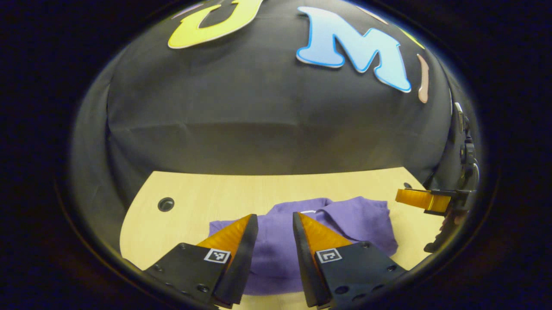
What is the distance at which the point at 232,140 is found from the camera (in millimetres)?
352

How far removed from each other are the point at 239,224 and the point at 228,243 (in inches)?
1.28

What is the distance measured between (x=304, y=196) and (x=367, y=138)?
0.909 feet

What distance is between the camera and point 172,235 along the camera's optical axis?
196 mm

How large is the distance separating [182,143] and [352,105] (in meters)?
0.503

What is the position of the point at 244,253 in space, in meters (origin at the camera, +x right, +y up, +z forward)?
(-0.022, -0.076, 0.074)

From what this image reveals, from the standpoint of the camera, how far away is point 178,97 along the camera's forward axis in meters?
0.268

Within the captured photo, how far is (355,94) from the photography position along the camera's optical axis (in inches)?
11.06

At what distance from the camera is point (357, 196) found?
32.9 centimetres

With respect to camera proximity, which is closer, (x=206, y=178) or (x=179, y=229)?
(x=179, y=229)

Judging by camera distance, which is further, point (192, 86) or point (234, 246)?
point (192, 86)

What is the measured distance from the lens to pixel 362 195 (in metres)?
0.352

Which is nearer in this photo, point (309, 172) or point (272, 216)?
point (272, 216)

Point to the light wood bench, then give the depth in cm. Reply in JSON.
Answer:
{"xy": [242, 193], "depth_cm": 34.9}

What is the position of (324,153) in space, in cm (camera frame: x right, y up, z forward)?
(14.3, 1.9, 38.8)

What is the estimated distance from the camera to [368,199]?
31.4 centimetres

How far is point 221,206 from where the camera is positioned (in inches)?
11.94

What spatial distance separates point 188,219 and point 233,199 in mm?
132
